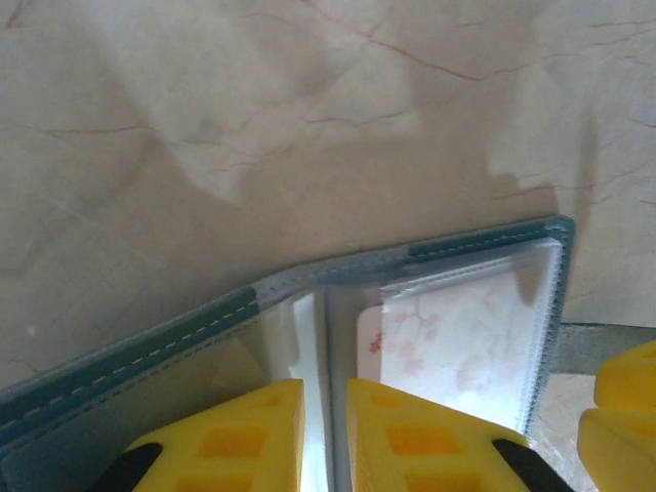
| range delta the spot at pixel <415, 361> minus the spot at pixel <291, 56> | 2.2 cm |
| the spot at pixel <249, 176> z-depth | 8.3 cm |
| sensor-to-spot at pixel <286, 369> distance | 9.3 cm |
| the spot at pixel <374, 65> distance from viewpoint | 8.5 cm |
| deeper object, the spot at pixel <175, 378> vs the spot at pixel <610, 30> | the spot at pixel <610, 30> |
